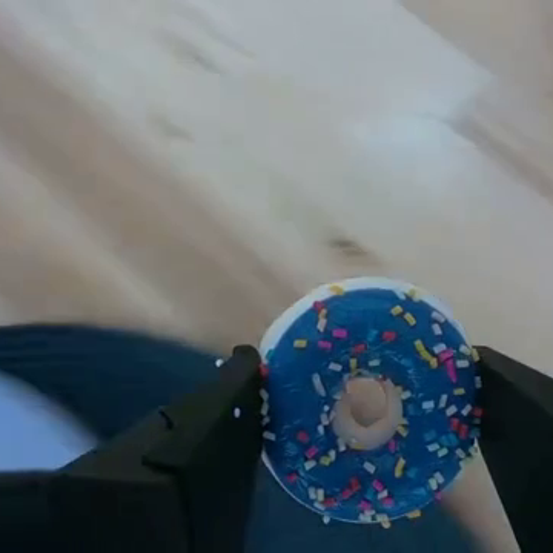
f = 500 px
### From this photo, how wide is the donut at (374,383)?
39 millimeters

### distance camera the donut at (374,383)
91 millimeters

